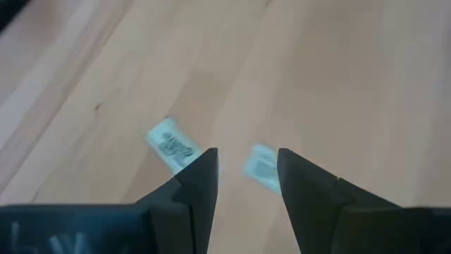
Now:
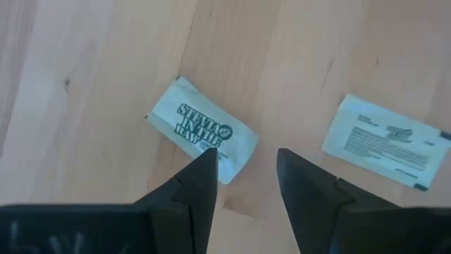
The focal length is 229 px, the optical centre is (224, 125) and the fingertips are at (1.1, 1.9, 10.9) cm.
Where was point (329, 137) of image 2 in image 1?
[247, 164]
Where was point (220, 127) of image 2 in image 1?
[186, 148]
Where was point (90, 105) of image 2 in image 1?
[108, 123]
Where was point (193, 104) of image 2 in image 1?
[173, 133]
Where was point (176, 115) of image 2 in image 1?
[161, 138]
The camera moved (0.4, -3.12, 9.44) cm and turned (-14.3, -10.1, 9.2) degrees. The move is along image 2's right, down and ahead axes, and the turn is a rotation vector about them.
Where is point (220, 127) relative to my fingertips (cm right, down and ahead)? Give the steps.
Match in image 1: (186, 148)
Lens distortion: small
Without the rotation = (186, 148) rotated by (14.3, 10.1, -9.2) degrees = (226, 93)
Parallax in y = 93 - 127 = -34 px
Pixels from centre = 93 - 125 = -32 px
Depth = (focal length · move down - pixels from centre · move ahead) / parallax = (229 · (-3.12) - (-32) · 9.44) / (-34) = (-714.48 - (-302.08)) / (-34) = -412.4 / (-34) = 12.1 cm
Right of the camera = (x - centre x) · depth / focal length = (220 - 224) · 12.1 / 229 = -0.2 cm
Down from the camera = (y - centre y) · depth / focal length = (127 - 125) · 12.1 / 229 = 0.1 cm
From the fingertips = (right, down, depth) - fingertips = (-0.2, 0.1, 12.1) - (1.1, 1.9, 10.9) = (-1.3, -1.8, 1.2) cm
Would the fingertips close on that exact spot? no
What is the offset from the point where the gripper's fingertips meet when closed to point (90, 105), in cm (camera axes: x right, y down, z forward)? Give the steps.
Match in image 1: (108, 123)
Lens distortion: small
Without the rotation = (108, 123) rotated by (14.3, 10.1, -9.2) degrees = (150, 82)
Parallax in x = 150 - 90 = 60 px
Pixels from centre = 150 - 224 = -74 px
Depth = (focal length · move right - pixels from centre · move ahead) / parallax = (229 · 0.4 - (-74) · 9.44) / 60 = (91.6 - (-698.56)) / 60 = 790.16 / 60 = 13.2 cm
Right of the camera = (x - centre x) · depth / focal length = (90 - 224) · 13.2 / 229 = -7.7 cm
Down from the camera = (y - centre y) · depth / focal length = (105 - 125) · 13.2 / 229 = -1.2 cm
From the fingertips = (right, down, depth) - fingertips = (-7.7, -1.2, 13.2) - (1.1, 1.9, 10.9) = (-8.8, -3.1, 2.3) cm
Would the fingertips close on that exact spot? no
